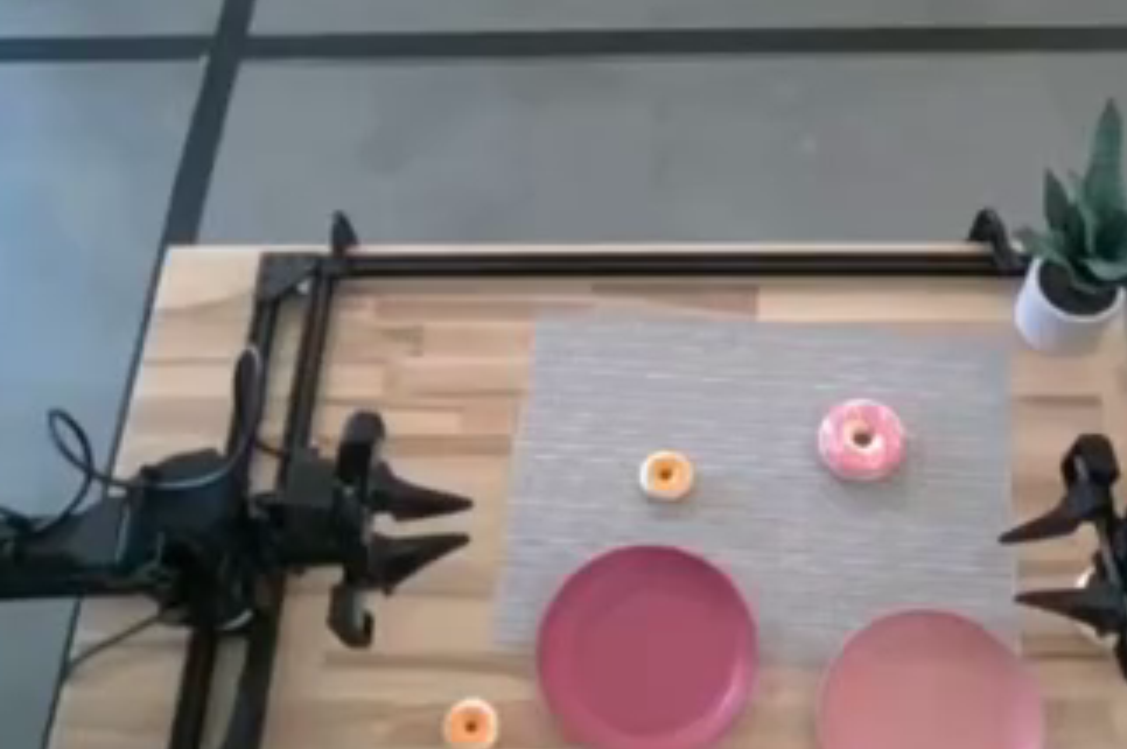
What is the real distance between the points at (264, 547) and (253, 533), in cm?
1.3
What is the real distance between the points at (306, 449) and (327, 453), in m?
0.017
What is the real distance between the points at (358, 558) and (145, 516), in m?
0.172
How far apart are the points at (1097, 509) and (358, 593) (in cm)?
56.7
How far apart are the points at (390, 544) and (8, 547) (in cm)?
29.4
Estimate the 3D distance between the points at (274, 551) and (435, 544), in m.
0.122
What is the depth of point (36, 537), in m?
0.861
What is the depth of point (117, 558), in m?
0.849
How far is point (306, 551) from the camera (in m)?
0.861
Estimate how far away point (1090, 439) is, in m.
0.878
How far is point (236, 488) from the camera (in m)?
0.809
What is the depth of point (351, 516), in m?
0.901
